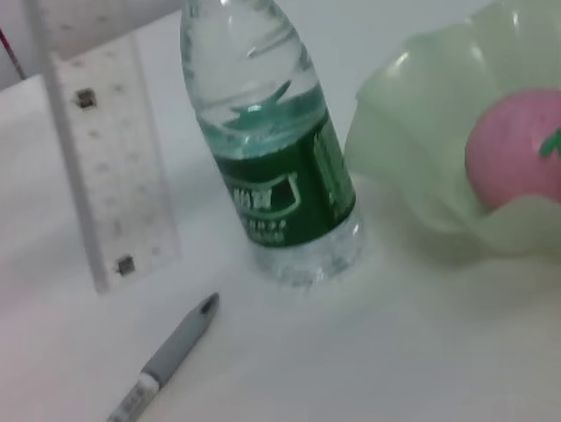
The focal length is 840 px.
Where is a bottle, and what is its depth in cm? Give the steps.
Location: (263, 123)
Edges: (197, 121), (318, 80)
Apparent size = √((318 − 197)² + (121 − 80)²) = 128 px
True size ≈ 5.9 cm
Distance from the camera = focal length × true size / apparent size = 840 × 5.9 / 128 = 38.7 cm
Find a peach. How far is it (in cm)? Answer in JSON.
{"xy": [539, 147], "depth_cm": 38.6}
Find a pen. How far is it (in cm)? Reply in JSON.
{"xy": [144, 386], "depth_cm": 38.2}
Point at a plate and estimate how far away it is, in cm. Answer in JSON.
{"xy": [424, 123], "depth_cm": 47.5}
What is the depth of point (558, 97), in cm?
40.2
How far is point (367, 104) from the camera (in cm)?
45.3
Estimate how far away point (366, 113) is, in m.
0.445
